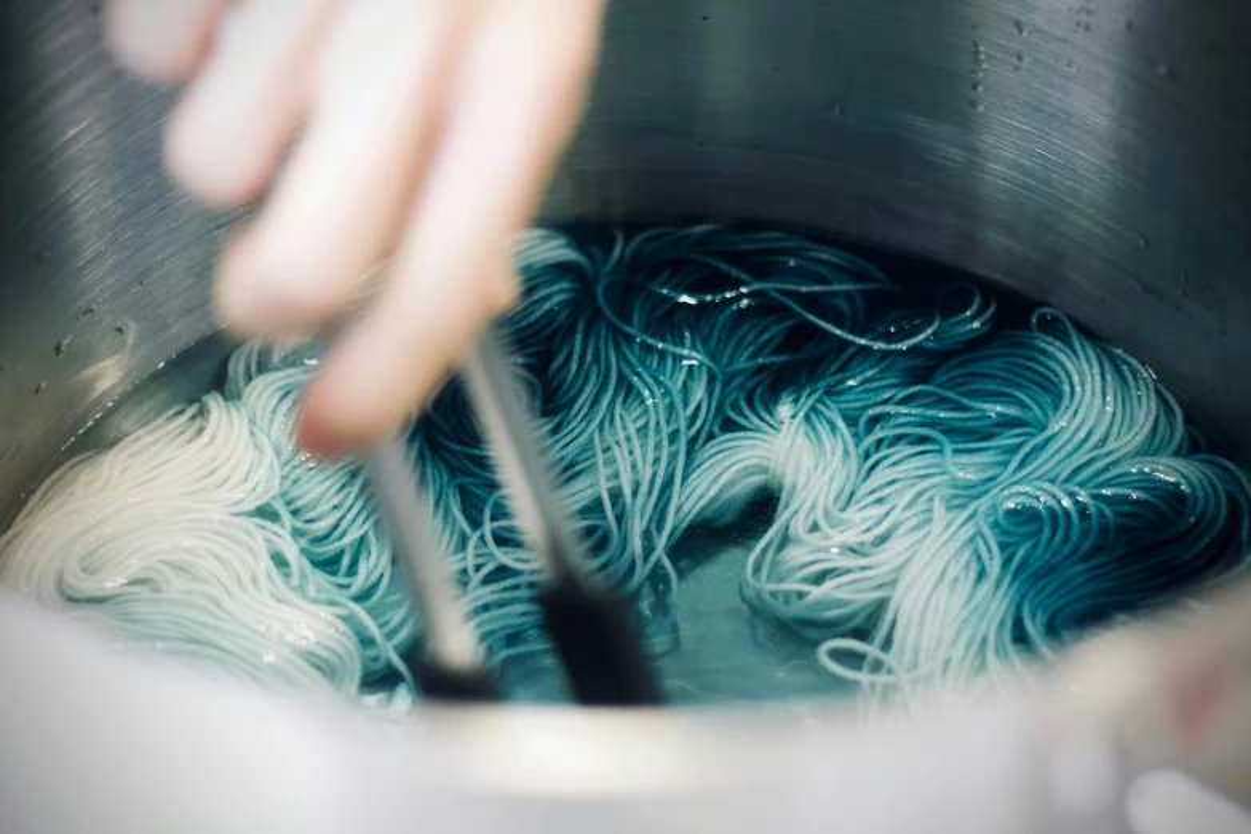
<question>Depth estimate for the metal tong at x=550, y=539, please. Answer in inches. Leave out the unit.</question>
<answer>28.8</answer>
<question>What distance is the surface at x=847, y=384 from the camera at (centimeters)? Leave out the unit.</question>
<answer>77.8</answer>
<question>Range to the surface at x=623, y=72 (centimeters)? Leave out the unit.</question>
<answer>82.0</answer>
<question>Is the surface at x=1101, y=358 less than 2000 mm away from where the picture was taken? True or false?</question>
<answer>true</answer>
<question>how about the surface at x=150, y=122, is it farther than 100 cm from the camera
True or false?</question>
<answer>false</answer>
